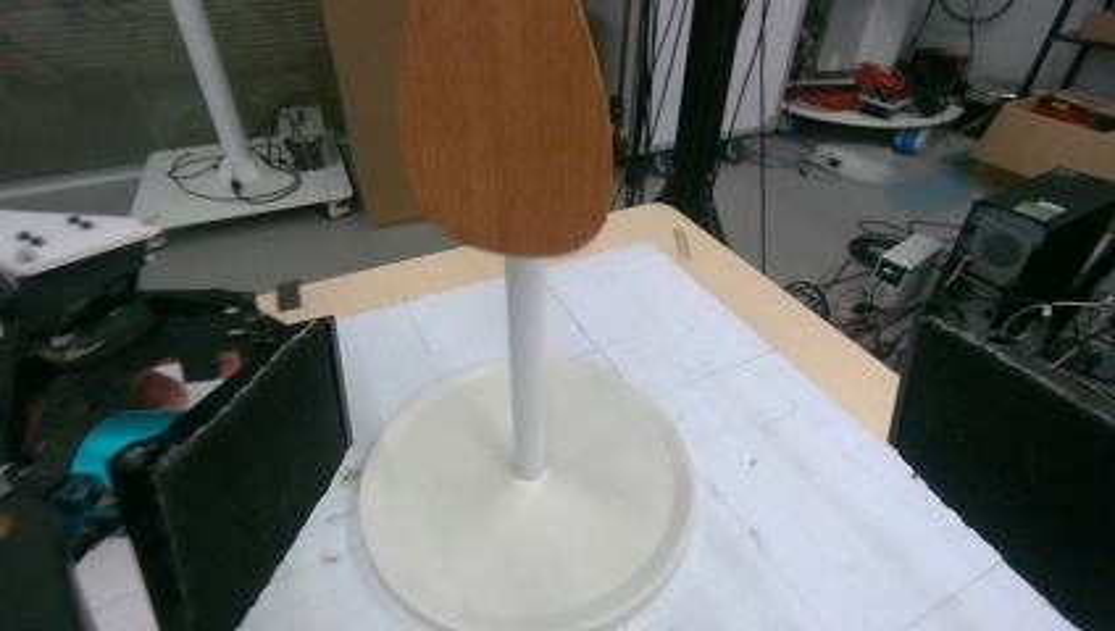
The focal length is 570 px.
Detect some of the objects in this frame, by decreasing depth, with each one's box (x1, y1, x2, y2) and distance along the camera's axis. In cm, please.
cardboard box: [973, 97, 1115, 181]; 202.9 cm
white metal base stand: [131, 145, 352, 229]; 175.0 cm
cardboard box: [323, 0, 426, 226]; 151.2 cm
white power supply box: [868, 234, 941, 310]; 145.8 cm
black computer tower: [1044, 239, 1115, 386]; 131.6 cm
black computer tower: [934, 168, 1115, 329]; 126.3 cm
white round stand with wooden paddle: [360, 0, 694, 631]; 35.1 cm
white metal base stand: [360, 360, 694, 631]; 33.1 cm

